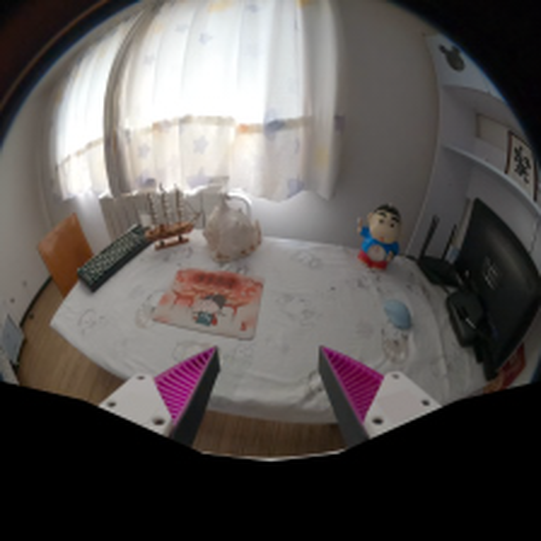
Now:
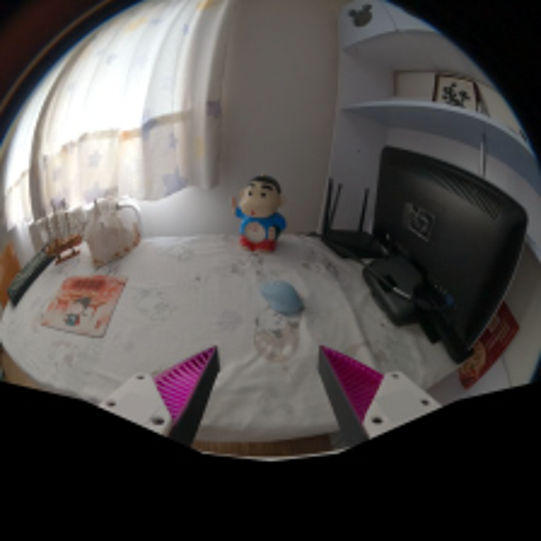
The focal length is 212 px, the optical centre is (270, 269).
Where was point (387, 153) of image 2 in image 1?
[477, 207]
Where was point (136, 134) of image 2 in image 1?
[256, 129]
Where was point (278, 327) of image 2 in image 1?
[396, 337]
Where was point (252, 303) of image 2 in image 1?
[378, 316]
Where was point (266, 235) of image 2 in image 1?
[385, 257]
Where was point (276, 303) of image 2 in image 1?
[395, 318]
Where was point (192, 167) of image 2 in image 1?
[310, 174]
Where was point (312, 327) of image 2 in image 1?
[416, 340]
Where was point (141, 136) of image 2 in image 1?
[262, 133]
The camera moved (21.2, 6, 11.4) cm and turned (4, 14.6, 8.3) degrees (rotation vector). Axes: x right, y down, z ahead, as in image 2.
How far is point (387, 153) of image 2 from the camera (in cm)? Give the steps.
Same point in image 1: (477, 207)
Lens distortion: too large to triangulate
Depth ≈ 45.5 cm
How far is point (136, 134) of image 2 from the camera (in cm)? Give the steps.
Same point in image 1: (256, 129)
Lens distortion: too large to triangulate
Depth ≈ 53.4 cm
